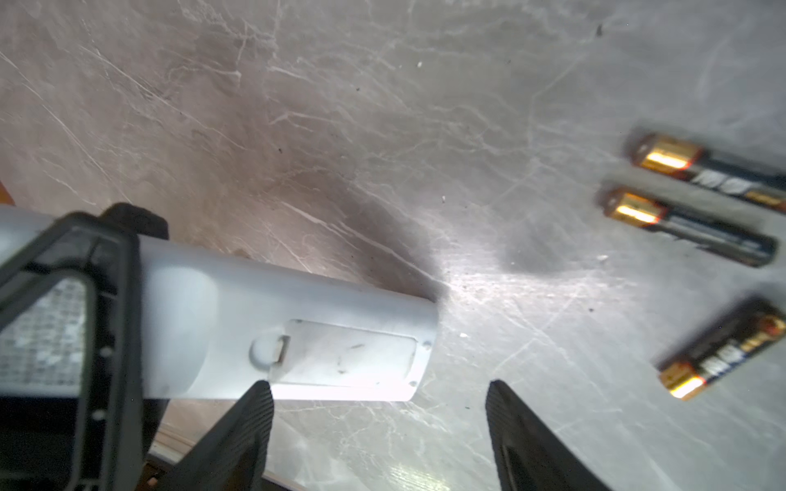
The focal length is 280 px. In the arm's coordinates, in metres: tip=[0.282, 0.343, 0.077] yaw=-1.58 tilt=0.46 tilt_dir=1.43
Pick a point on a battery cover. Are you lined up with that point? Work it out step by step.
Battery cover: pixel (348, 355)
Going straight down, the gripper lands at: (419, 321)
Gap right in the picture: about -0.022 m
Gap up in the picture: about -0.004 m
Picture right, in the arm's axes = (cos(yaw), sin(yaw)) = (cos(-1.58), sin(-1.58)) = (-0.009, -1.000)
Picture up, in the arm's axes = (-sin(yaw), cos(yaw)) = (1.000, -0.009)
Move = gap right * picture right + gap up * picture up = -0.022 * (-0.009, -1.000) + (-0.004) * (1.000, -0.009) = (-0.004, 0.022) m
Goal = tip + move = (0.282, 0.343) + (-0.004, 0.022) = (0.278, 0.365) m
Length of the move = sqrt((-0.004)^2 + 0.022^2) = 0.022 m
Lined up (within 0.02 m)? 0.022 >= 0.02, so no
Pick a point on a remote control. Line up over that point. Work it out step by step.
Remote control: pixel (298, 314)
Going straight down, the gripper lands at: (419, 321)
Gap right in the picture: about -0.036 m
Gap up in the picture: about 0.019 m
Picture right, in the arm's axes = (cos(yaw), sin(yaw)) = (cos(-1.58), sin(-1.58)) = (-0.009, -1.000)
Picture up, in the arm's axes = (-sin(yaw), cos(yaw)) = (1.000, -0.009)
Move = gap right * picture right + gap up * picture up = -0.036 * (-0.009, -1.000) + 0.019 * (1.000, -0.009) = (0.019, 0.036) m
Goal = tip + move = (0.282, 0.343) + (0.019, 0.036) = (0.301, 0.379) m
Length of the move = sqrt(0.019^2 + 0.036^2) = 0.041 m
Already lined up (within 0.02 m)? 0.041 >= 0.02, so no
